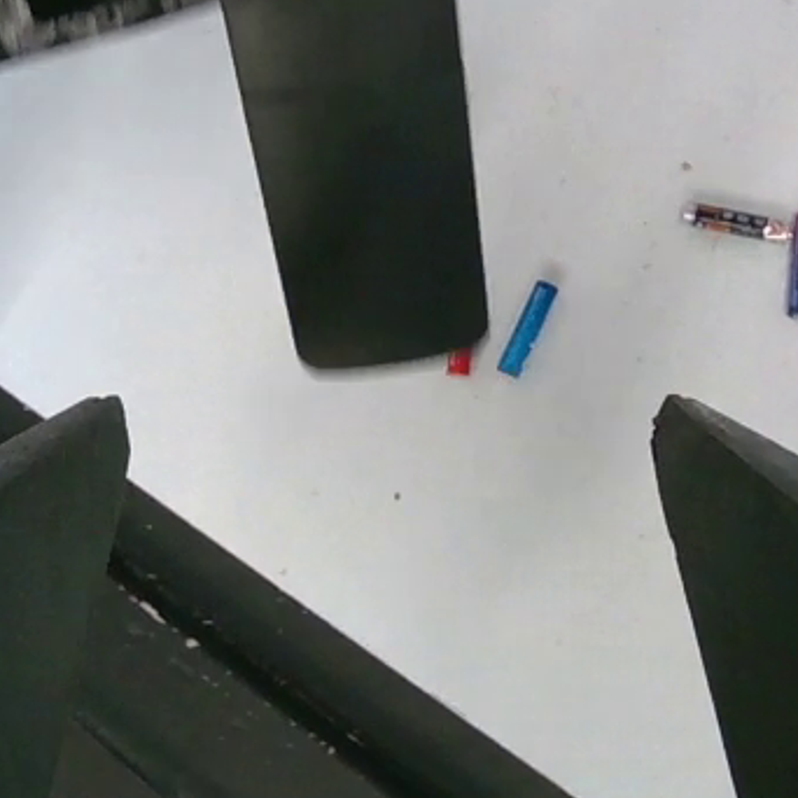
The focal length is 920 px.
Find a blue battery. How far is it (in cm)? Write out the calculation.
Pixel: (526, 327)
Opposite edges: (507, 374), (549, 280)
Size in the image = √((549 - 507)² + (374 - 280)²) = 103 px
Real size ≈ 4.4 cm
Distance = focal length · real size / size in the image = 920 · 4.4 / 103 = 39.3 cm
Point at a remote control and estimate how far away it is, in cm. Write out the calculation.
Pixel: (358, 183)
Opposite edges: (259, 180), (469, 138)
Size in the image = √((469 - 259)² + (180 - 138)²) = 214 px
Real size ≈ 3.7 cm
Distance = focal length · real size / size in the image = 920 · 3.7 / 214 = 15.9 cm
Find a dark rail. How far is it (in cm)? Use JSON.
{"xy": [176, 603], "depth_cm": 42.9}
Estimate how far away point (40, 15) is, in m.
0.126
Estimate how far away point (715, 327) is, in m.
0.373
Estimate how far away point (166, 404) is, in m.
0.442
